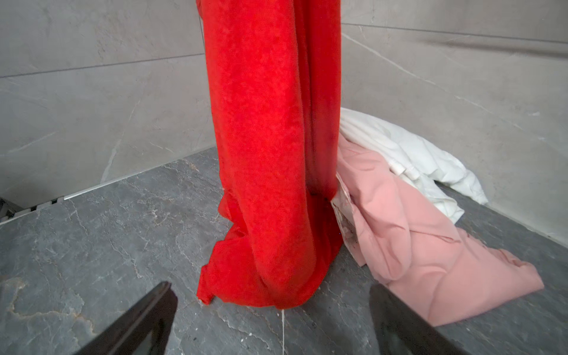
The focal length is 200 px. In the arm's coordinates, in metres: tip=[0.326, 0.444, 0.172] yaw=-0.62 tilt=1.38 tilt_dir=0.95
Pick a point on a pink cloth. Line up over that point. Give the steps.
Pink cloth: pixel (430, 245)
Spot straight below the gripper: below the picture
Gap right in the picture ≈ 0.178 m
Gap up in the picture ≈ 0.084 m
Picture right, in the arm's axes = (cos(yaw), sin(yaw)) = (cos(-0.62), sin(-0.62)) = (0.814, -0.581)
Picture up, in the arm's axes = (-sin(yaw), cos(yaw)) = (0.581, 0.814)
Move = gap right × picture right + gap up × picture up = 0.178 × (0.814, -0.581) + 0.084 × (0.581, 0.814) = (0.194, -0.035) m
Target = tip + move = (0.326, 0.444) + (0.194, -0.035) = (0.520, 0.409) m
Length of the move = √(0.194² + (-0.035)²) = 0.197 m
Lined up to begin with (within 0.02 m)? 0.197 ≥ 0.02, so no
